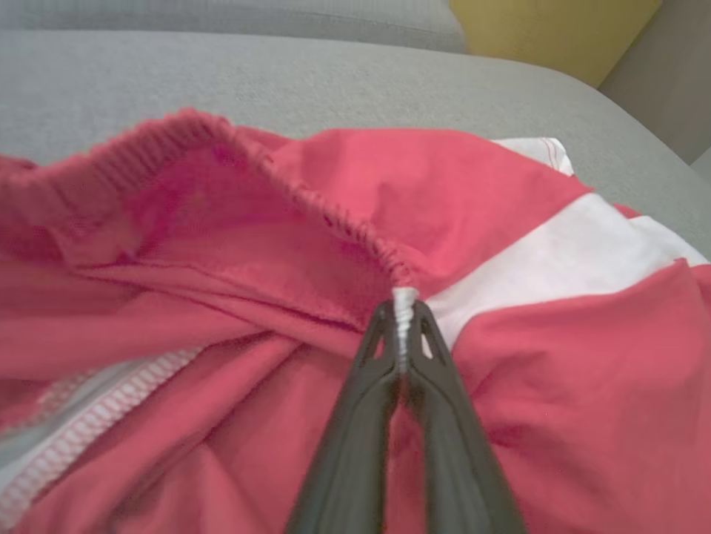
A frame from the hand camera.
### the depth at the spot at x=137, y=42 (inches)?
8.8 inches

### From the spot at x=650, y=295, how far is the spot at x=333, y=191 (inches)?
4.4 inches

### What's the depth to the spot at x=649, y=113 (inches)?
24.3 inches

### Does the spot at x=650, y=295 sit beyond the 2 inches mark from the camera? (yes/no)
yes

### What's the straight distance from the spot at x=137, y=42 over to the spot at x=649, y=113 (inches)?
31.5 inches

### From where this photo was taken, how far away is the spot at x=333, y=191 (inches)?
5.0 inches

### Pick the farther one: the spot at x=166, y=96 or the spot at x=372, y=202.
the spot at x=166, y=96

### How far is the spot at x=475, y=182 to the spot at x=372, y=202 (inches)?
1.6 inches

